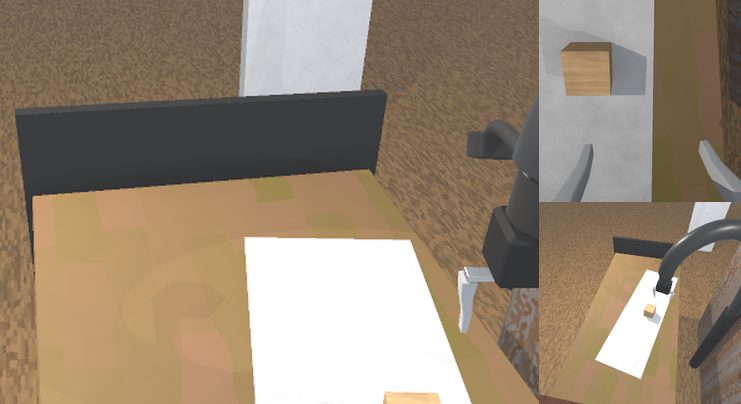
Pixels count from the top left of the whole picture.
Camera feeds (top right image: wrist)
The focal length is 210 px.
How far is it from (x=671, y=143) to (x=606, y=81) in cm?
16.7

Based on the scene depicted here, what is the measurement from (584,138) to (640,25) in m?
0.188

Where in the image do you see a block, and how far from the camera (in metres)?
[587, 68], 0.232 metres

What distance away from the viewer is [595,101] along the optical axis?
30.6cm

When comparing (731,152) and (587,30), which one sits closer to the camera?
(587,30)

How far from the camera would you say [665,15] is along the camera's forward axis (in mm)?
263

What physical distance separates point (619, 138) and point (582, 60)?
0.152 metres

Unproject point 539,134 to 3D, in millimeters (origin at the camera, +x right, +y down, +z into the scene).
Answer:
(-155, 52, 324)

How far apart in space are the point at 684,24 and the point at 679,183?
271mm

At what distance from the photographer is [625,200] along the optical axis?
399 mm

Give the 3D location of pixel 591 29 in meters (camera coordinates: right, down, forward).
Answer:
(-0.061, -0.088, 0.263)

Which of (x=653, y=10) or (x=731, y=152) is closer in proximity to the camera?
(x=653, y=10)

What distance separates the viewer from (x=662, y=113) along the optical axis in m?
0.323

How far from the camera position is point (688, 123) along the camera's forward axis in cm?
33.4

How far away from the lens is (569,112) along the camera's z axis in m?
0.311

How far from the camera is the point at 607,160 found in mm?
354

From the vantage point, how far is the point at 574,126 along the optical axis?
322mm
